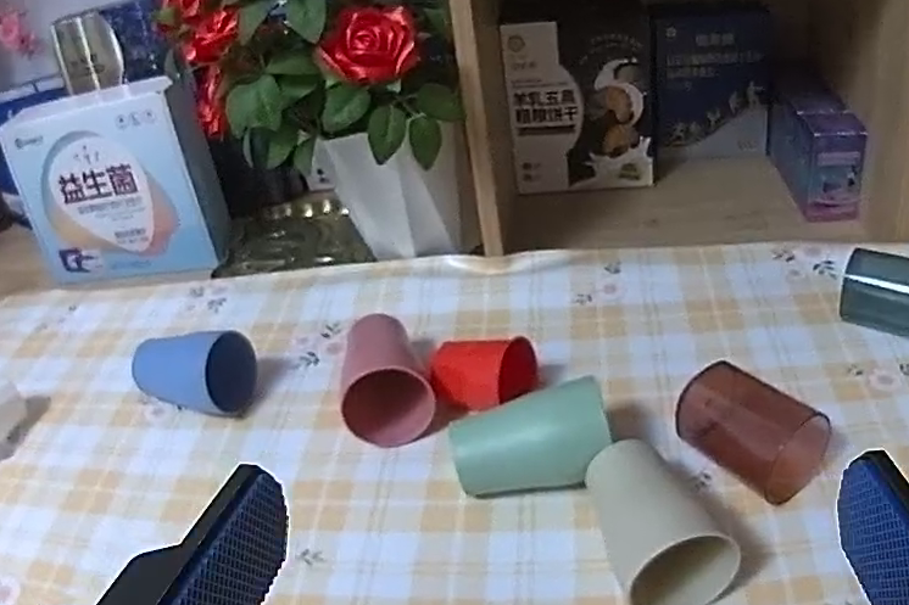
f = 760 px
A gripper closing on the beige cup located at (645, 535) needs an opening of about 6.2 cm.
